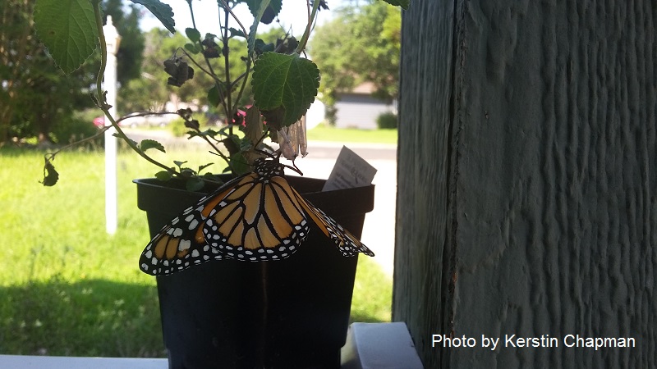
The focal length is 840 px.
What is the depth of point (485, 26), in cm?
25.1
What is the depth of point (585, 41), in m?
0.253
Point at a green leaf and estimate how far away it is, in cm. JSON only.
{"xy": [284, 87], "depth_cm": 27.0}
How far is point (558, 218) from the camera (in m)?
0.253
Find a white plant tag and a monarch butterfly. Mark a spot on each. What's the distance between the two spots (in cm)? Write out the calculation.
White plant tag: pixel (350, 171), depth ≈ 33.4 cm
Monarch butterfly: pixel (243, 225), depth ≈ 26.3 cm
Gap across the image ≈ 4.0 cm
Depth gap = 33.4 − 26.3 = 7.1 cm
Total distance = √(gap across the image² + depth gap²) = √(4.0² + 7.1²) = 8.1 cm
